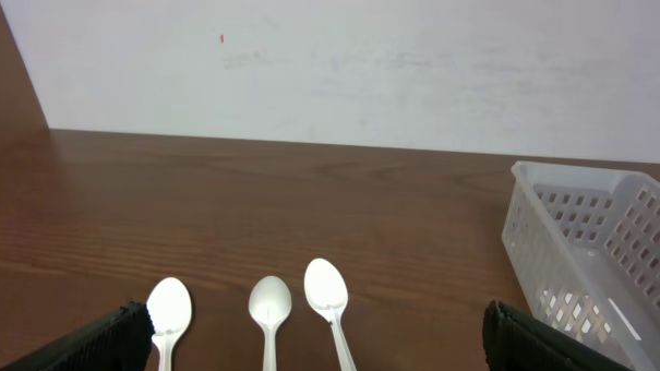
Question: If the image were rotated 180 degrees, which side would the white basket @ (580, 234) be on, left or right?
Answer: left

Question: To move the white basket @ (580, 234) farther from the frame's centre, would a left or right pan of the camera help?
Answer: left

